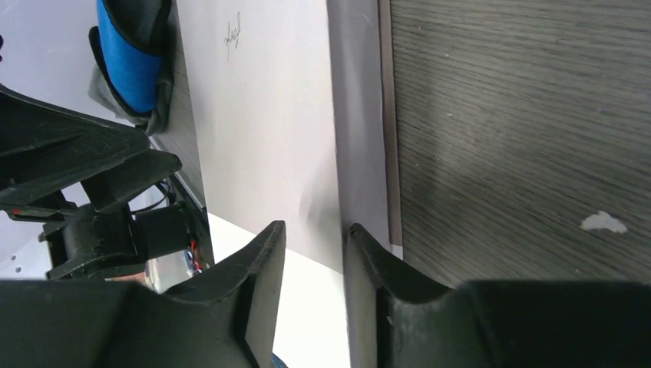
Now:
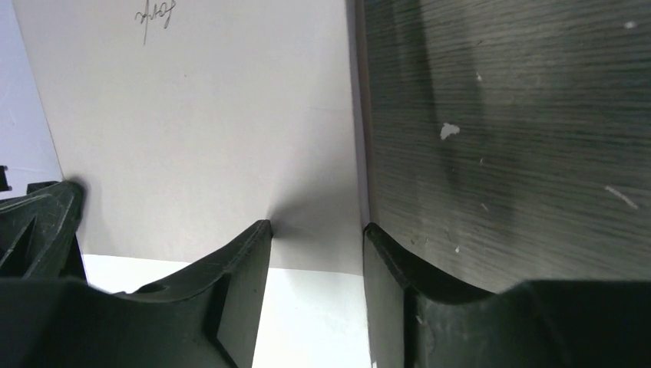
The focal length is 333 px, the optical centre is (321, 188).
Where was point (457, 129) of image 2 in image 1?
[619, 227]
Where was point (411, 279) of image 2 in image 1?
on the gripper
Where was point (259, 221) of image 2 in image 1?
moved
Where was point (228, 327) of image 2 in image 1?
on the gripper
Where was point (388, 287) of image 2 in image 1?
on the gripper
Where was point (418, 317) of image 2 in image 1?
on the gripper
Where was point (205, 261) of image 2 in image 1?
on the gripper
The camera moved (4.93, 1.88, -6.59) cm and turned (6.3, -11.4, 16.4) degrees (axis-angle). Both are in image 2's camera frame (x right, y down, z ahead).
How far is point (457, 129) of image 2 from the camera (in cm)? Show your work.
Same point in image 1: (619, 227)
Lens distortion: small
With the camera's turn undone = (619, 227) rotated by (-6.3, 11.4, -16.4) degrees = (773, 159)
Parallax in x = 773 − 457 = 316 px
Pixels from centre = 773 − 321 = 452 px
Depth = (focal length × move right − pixels from centre × move ahead) ÷ parallax = (333 × 4.93 − 452 × (-6.59)) ÷ 316 = (1641.69 − (-2978.68)) ÷ 316 = 4620.37 ÷ 316 = 14.6 cm
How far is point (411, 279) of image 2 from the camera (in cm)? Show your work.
Same point in image 1: it moves with the camera, so can't triangulate
Depth ≈ 8.1 cm
